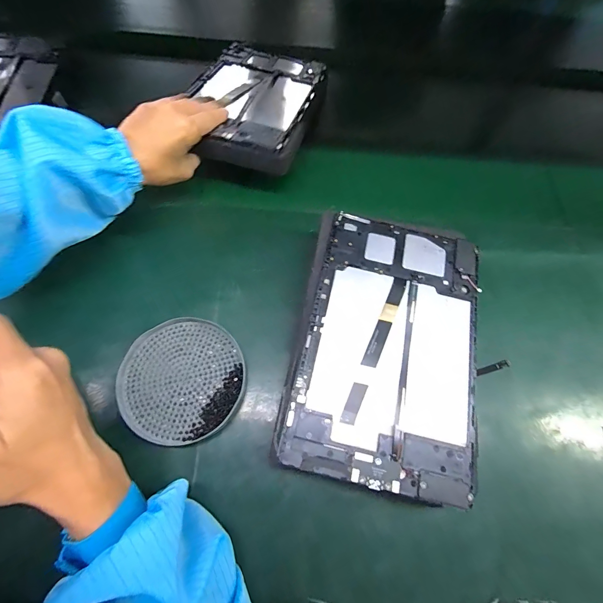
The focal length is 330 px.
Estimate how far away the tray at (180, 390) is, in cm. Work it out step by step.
Edge pixels: (115, 382), (246, 382)
Real size: about 12.6 cm
Size in pixels = 246 - 115 = 131 px
Distance from the camera = focal length * real size / size in pixels = 330 * 12.6 / 131 = 31.7 cm
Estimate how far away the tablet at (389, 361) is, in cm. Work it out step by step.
Edge pixels: (433, 230), (371, 491)
Real size: about 24.2 cm
Size in pixels = sqrt((433 - 371)^2 + (491 - 230)^2) = 268 px
Distance from the camera = focal length * real size / size in pixels = 330 * 24.2 / 268 = 29.8 cm
